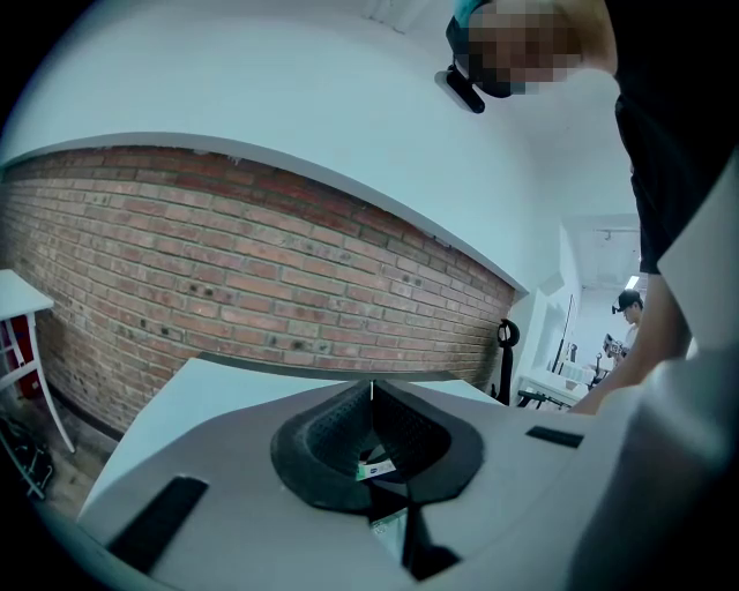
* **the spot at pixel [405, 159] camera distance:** 21.3 inches
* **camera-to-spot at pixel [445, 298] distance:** 34.6 inches
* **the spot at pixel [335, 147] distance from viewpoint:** 17.3 inches
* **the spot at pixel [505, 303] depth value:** 46.6 inches
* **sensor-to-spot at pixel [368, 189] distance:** 20.5 inches
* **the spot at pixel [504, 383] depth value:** 32.0 inches
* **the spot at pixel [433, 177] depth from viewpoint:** 23.7 inches
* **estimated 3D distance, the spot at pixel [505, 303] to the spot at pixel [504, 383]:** 25.7 inches
